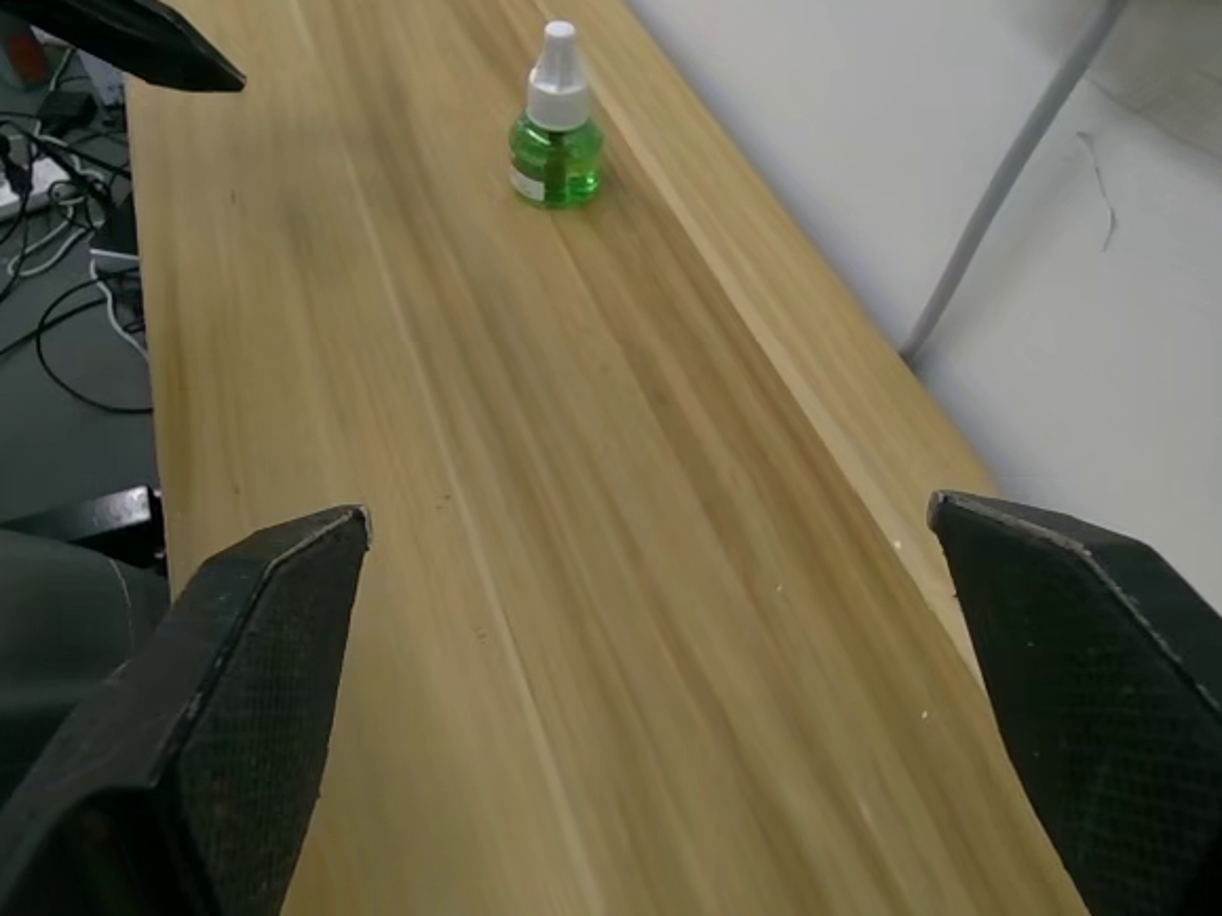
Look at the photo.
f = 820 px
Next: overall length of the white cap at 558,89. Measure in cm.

~4.3 cm

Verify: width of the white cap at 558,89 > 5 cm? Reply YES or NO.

NO

